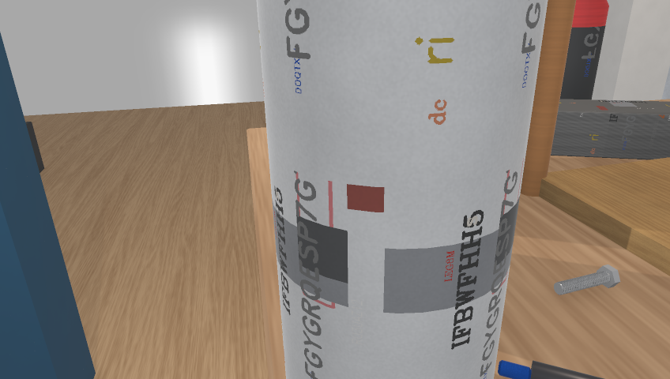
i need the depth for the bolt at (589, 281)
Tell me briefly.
Its depth is about 22.0 cm.
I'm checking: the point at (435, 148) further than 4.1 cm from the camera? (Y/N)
Y
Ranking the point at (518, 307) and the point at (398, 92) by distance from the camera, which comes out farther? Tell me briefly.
My answer is the point at (518, 307).
